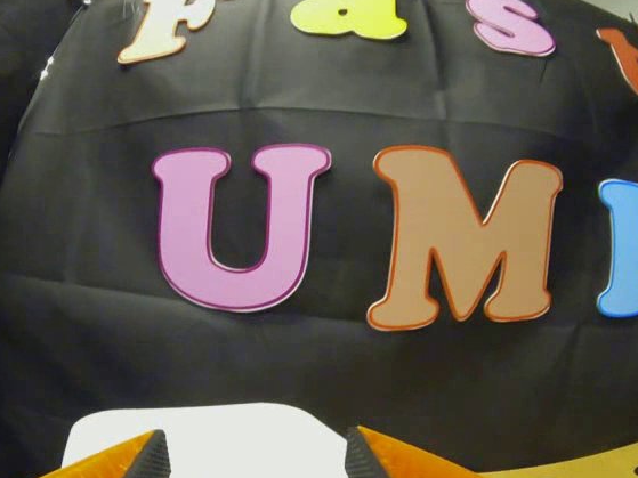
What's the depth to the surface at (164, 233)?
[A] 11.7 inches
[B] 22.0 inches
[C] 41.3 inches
[B] 22.0 inches
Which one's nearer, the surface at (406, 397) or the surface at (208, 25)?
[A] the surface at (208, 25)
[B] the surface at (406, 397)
[B] the surface at (406, 397)
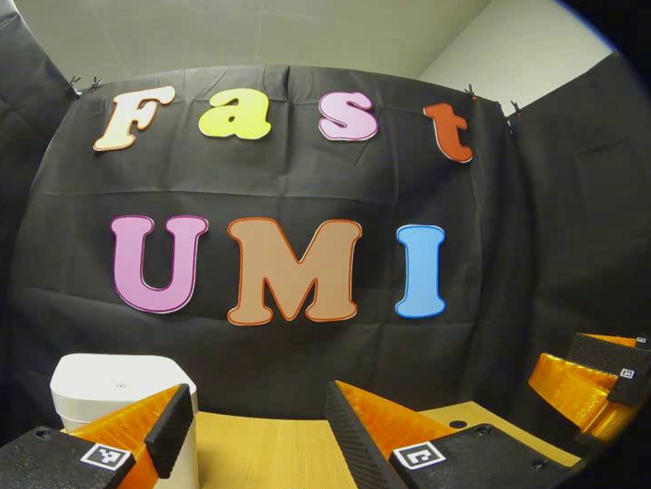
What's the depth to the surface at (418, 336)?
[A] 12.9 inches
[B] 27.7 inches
[B] 27.7 inches
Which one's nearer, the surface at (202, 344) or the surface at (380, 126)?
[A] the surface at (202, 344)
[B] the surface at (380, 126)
[A] the surface at (202, 344)
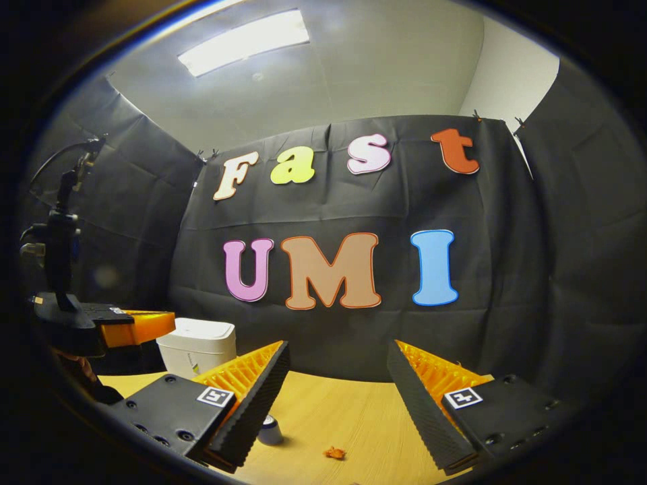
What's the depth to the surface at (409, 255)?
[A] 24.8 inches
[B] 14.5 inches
[A] 24.8 inches
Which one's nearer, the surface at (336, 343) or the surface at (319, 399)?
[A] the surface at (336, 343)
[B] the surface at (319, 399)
[B] the surface at (319, 399)
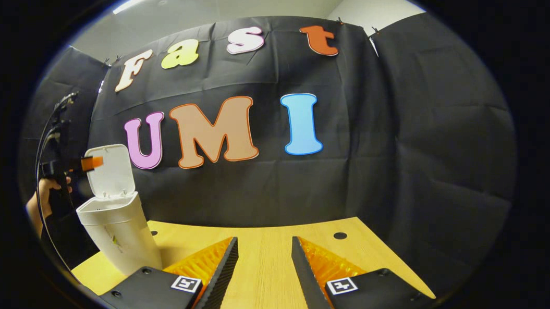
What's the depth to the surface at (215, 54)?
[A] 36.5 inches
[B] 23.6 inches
[B] 23.6 inches
